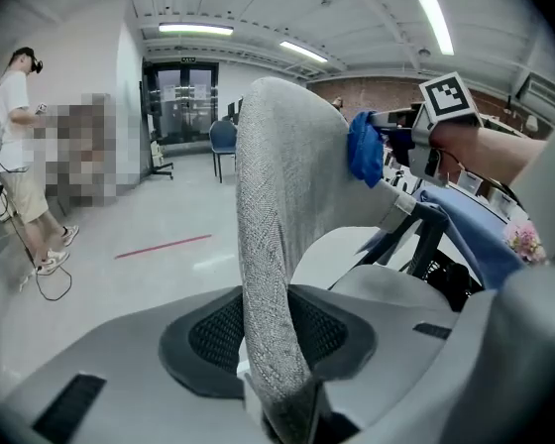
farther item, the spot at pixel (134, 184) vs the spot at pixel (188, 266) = the spot at pixel (134, 184)
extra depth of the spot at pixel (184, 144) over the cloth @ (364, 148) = 3363mm
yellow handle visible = no
